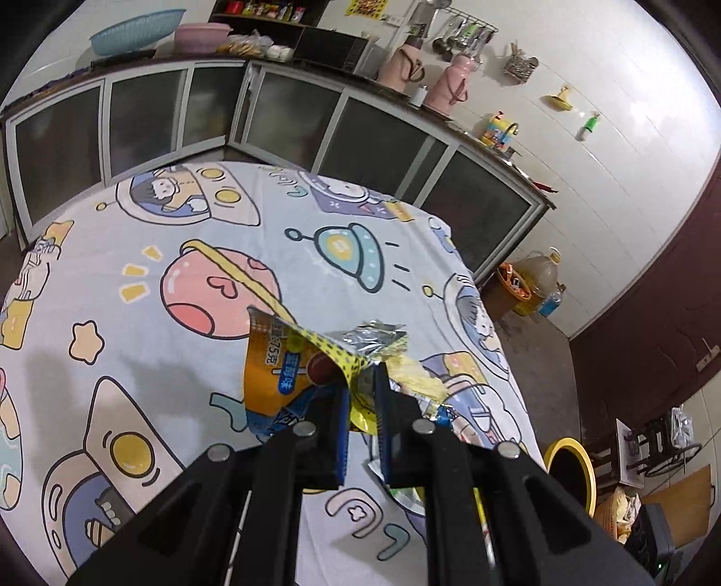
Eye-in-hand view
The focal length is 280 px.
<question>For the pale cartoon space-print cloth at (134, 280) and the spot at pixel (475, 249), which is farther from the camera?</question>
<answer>spot at pixel (475, 249)</answer>
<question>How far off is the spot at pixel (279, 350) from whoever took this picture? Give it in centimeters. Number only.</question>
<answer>14.0</answer>
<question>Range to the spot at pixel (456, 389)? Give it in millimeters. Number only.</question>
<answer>369</answer>
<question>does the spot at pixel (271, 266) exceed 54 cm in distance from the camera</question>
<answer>No</answer>
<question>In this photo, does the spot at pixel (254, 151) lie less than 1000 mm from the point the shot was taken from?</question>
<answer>No</answer>
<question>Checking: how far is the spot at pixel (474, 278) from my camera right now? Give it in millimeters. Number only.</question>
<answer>1400</answer>
